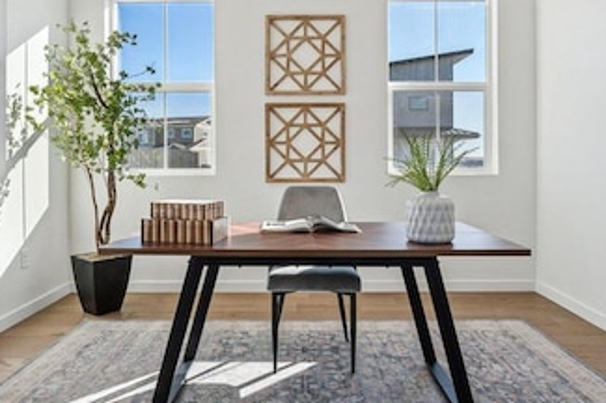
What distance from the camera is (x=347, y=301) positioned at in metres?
3.69

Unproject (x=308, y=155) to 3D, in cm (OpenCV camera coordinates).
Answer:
(5, -36, 399)

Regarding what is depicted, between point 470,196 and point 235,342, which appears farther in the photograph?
point 470,196

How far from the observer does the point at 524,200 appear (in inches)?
158

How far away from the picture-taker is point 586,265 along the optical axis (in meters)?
3.34

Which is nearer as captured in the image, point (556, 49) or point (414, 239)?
point (414, 239)

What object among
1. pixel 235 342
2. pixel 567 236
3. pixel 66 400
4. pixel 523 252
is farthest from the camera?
pixel 567 236

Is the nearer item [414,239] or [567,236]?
[414,239]

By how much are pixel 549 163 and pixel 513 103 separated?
54 centimetres

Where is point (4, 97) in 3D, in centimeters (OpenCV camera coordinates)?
(-180, -63, 310)

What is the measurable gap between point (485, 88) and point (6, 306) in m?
3.68

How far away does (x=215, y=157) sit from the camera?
399 centimetres

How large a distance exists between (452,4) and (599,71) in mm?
1365

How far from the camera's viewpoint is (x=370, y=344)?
287 cm

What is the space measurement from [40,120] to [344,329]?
243 centimetres

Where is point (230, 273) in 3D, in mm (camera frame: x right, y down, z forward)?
(-555, 536, 4039)

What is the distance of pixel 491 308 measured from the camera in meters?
3.60

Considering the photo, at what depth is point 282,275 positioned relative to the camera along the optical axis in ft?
8.04

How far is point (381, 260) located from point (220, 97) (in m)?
2.49

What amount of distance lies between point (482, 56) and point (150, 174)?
2.78m

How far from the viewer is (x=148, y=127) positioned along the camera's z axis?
4065 millimetres

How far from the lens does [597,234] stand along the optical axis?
3201mm

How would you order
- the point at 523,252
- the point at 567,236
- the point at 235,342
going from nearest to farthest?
the point at 523,252, the point at 235,342, the point at 567,236
